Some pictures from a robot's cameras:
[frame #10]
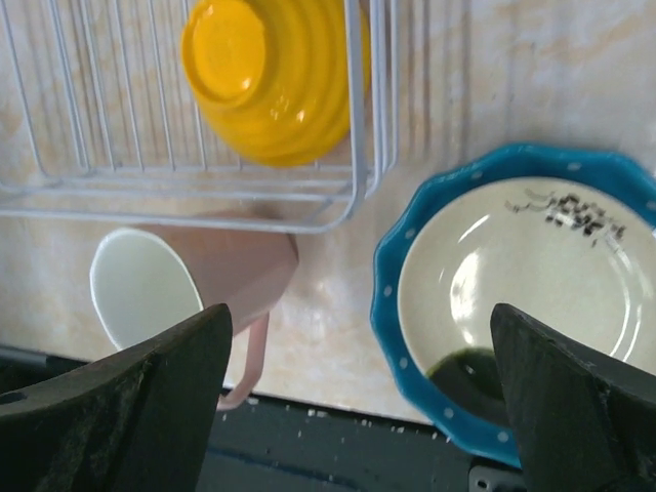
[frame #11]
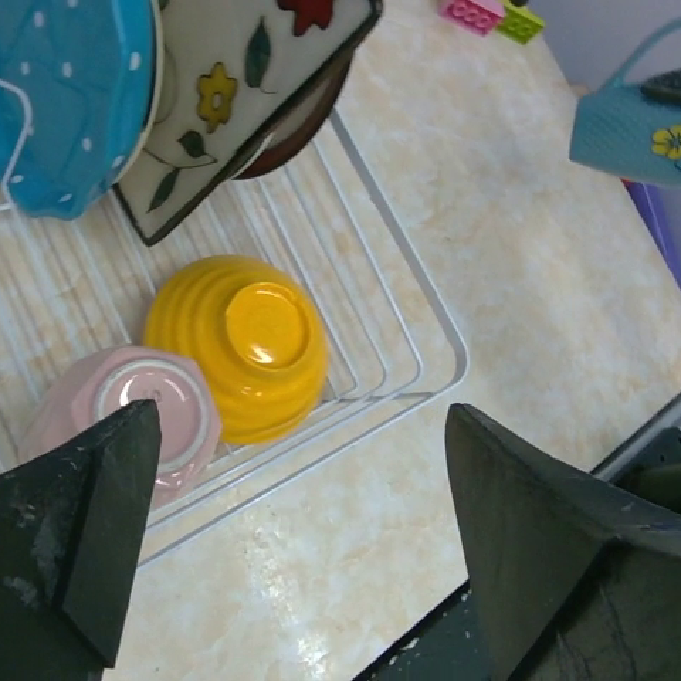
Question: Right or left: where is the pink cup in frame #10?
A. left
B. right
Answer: A

